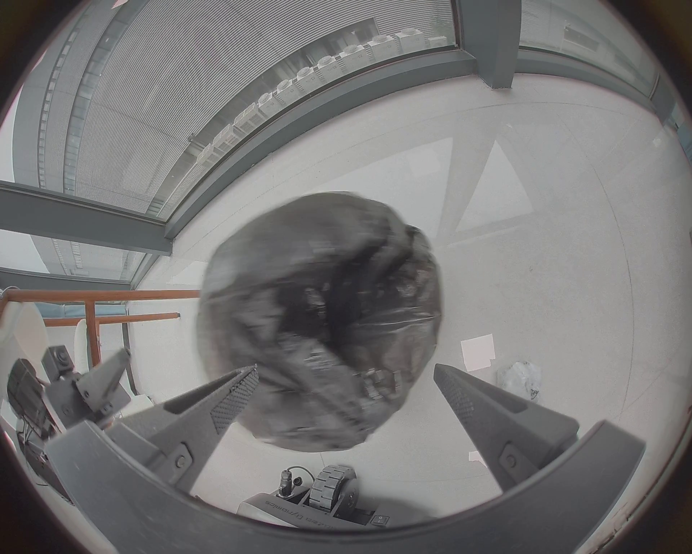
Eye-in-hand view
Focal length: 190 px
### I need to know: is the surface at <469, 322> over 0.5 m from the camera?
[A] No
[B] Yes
A

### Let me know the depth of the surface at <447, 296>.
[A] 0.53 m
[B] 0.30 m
B

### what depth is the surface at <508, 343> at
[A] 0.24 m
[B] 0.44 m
A

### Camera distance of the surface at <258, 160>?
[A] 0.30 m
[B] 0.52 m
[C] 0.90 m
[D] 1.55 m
B

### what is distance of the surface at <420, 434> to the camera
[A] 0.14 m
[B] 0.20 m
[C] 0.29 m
C

